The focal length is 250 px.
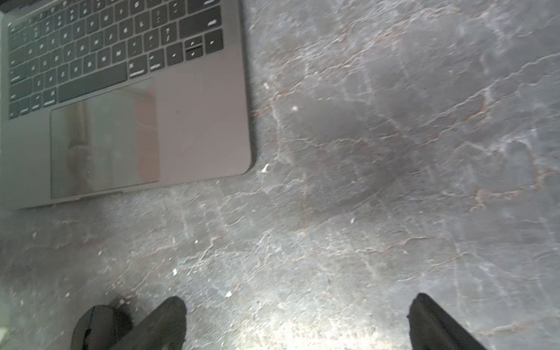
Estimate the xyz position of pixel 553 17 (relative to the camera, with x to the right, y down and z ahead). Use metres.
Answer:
(0.158, -0.085, 0.135)

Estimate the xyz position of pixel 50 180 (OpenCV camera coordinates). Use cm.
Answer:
(-23.9, 0.5, 28.3)

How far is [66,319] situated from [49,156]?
156mm

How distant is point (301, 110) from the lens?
18.7 cm

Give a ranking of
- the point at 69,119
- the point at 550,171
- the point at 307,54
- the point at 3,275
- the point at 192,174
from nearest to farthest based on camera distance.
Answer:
the point at 550,171 < the point at 307,54 < the point at 192,174 < the point at 69,119 < the point at 3,275

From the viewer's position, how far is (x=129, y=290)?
238mm

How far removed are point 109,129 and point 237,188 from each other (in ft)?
0.488

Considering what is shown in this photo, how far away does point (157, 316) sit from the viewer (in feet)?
0.270

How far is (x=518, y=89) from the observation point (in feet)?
0.457

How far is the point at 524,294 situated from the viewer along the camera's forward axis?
5.28 inches

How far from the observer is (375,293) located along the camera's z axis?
0.162 metres

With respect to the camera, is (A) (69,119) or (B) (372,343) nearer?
(B) (372,343)

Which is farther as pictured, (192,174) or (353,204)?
(192,174)

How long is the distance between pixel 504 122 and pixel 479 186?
0.124 ft

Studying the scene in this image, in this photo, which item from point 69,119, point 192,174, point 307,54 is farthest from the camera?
point 69,119

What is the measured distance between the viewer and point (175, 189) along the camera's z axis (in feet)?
0.744

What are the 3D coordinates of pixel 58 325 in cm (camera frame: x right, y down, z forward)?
(-21.8, 13.9, 26.8)

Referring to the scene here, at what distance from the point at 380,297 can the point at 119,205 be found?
0.236 meters

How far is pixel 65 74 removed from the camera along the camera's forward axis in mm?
281

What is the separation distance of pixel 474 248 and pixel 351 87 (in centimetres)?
12.2

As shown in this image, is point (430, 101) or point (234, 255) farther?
point (234, 255)

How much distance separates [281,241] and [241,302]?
55 millimetres

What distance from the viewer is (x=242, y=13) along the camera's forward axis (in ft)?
0.690
